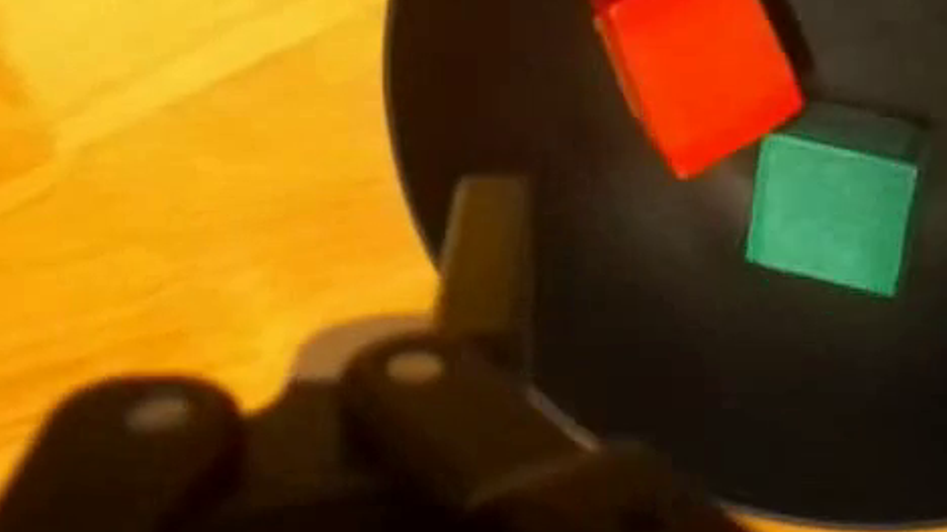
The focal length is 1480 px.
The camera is 31.8 cm above the work surface.
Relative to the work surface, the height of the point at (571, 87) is 1.7 cm.
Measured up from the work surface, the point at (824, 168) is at 2.2 cm.
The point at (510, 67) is 3.3 cm above the work surface.
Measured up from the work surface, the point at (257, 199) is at 0.0 cm.
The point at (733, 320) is 1.7 cm above the work surface.
